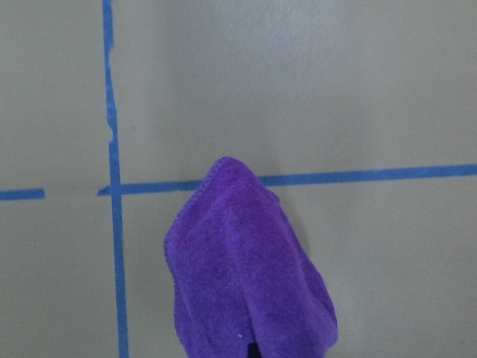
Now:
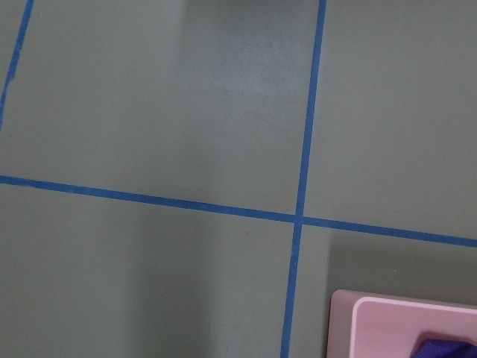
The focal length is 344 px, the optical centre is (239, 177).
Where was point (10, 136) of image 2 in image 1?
[132, 129]
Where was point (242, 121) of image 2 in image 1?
[449, 39]
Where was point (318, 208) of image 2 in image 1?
out of view
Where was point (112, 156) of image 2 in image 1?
[275, 128]
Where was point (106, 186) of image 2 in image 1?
[276, 170]
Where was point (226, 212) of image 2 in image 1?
[452, 175]
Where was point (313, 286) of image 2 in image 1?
out of view
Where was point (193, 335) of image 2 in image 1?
[438, 342]
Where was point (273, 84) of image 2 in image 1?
out of view
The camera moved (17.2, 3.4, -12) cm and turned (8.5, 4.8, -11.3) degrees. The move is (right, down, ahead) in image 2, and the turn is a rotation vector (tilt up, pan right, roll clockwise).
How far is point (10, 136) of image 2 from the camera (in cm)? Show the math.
Match in image 1: (132, 129)
Lens distortion: small
With the camera's turn undone = (132, 129) rotated by (-8.5, -4.8, 11.3) degrees = (108, 156)
Shift in x = 108 - 10 = 98 px
Pixels from centre = 108 - 239 = -131 px
Depth = (focal length × move right - pixels from centre × move ahead) / shift = (344 × 17.2 - (-131) × (-12)) / 98 = (5916.8 - 1572) / 98 = 4344.8 / 98 = 44.3 cm
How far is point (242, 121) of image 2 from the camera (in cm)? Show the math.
Match in image 1: (449, 39)
Lens distortion: small
With the camera's turn undone = (449, 39) rotated by (-8.5, -4.8, 11.3) degrees = (421, 137)
Shift in x = 421 - 242 = 179 px
Pixels from centre = 421 - 239 = 182 px
Depth = (focal length × move right - pixels from centre × move ahead) / shift = (344 × 17.2 - 182 × (-12)) / 179 = (5916.8 - (-2184)) / 179 = 8100.8 / 179 = 45.3 cm
